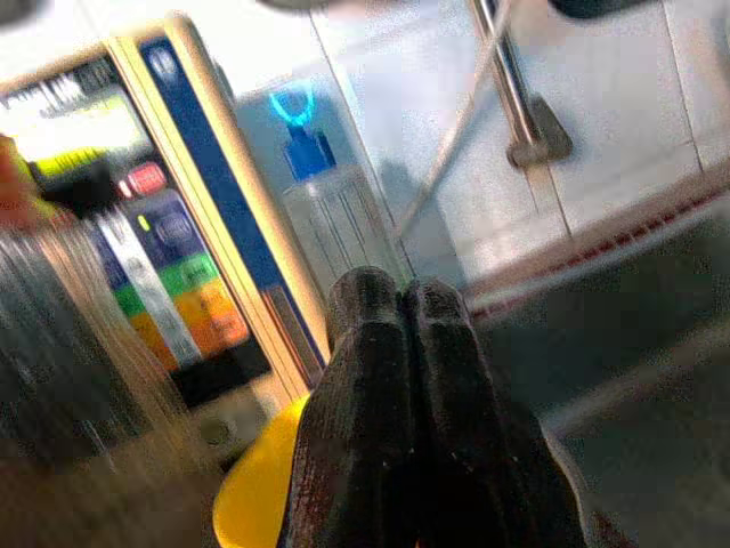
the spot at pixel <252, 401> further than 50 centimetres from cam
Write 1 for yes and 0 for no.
0
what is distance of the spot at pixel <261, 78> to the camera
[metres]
0.448 metres from the camera.
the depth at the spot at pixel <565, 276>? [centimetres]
That's 44.1 centimetres.
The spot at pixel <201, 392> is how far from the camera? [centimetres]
29.5 centimetres from the camera.
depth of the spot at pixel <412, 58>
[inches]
About 18.5 inches from the camera.
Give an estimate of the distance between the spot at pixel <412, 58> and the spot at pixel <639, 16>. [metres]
Straight line: 0.270 metres.
